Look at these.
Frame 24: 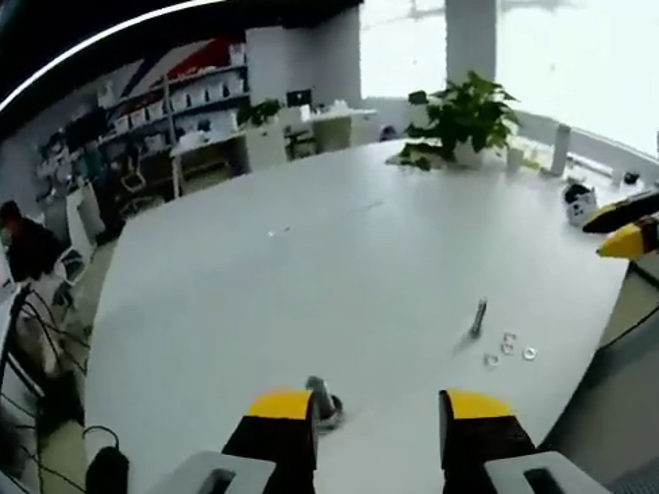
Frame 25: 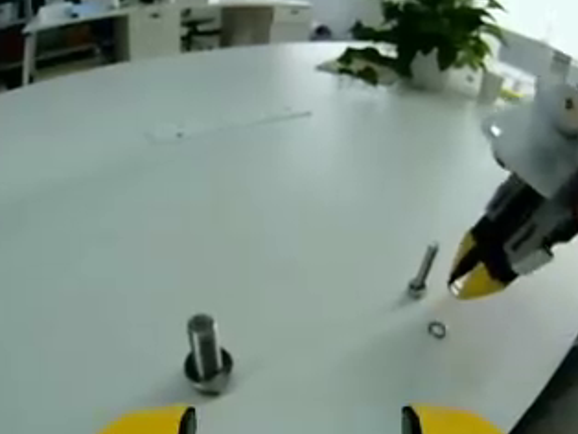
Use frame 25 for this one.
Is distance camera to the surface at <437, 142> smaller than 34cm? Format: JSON {"answer": false}
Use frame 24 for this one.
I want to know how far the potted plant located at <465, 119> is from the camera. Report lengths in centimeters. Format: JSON {"answer_cm": 81.8}
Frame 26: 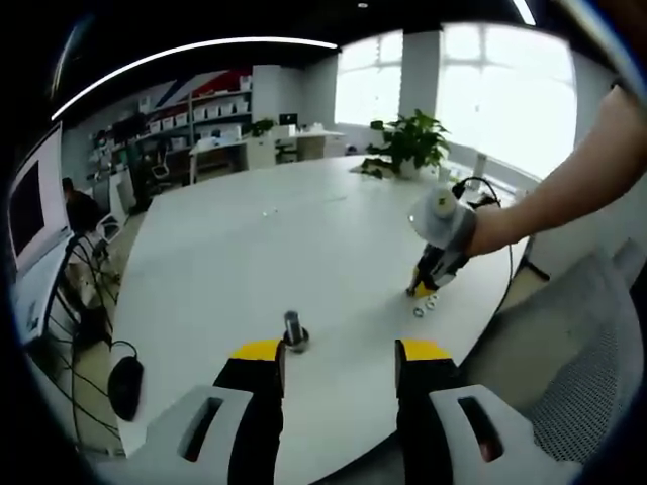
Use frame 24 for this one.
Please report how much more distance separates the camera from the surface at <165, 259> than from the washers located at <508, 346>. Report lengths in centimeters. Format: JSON {"answer_cm": 31.5}
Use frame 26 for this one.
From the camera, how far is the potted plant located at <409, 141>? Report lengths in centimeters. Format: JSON {"answer_cm": 87.4}
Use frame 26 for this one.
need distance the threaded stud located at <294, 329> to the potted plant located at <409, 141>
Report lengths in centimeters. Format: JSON {"answer_cm": 94.5}
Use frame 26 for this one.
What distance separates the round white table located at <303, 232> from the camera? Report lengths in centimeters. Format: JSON {"answer_cm": 53.0}
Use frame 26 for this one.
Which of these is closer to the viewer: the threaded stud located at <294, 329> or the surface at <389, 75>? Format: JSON {"answer": "threaded stud located at <294, 329>"}
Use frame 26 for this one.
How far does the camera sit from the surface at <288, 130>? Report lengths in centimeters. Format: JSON {"answer_cm": 280.8}
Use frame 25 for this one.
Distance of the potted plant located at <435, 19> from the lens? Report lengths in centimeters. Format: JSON {"answer_cm": 86.2}
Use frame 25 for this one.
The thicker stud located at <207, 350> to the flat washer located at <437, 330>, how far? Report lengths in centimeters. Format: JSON {"answer_cm": 20.9}
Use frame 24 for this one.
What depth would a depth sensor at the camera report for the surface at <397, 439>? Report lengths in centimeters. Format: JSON {"answer_cm": 23.1}
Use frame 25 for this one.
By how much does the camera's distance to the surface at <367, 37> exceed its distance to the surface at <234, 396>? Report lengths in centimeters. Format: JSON {"answer_cm": 65.0}
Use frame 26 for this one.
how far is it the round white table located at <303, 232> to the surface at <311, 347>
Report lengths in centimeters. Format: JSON {"answer_cm": 31.0}
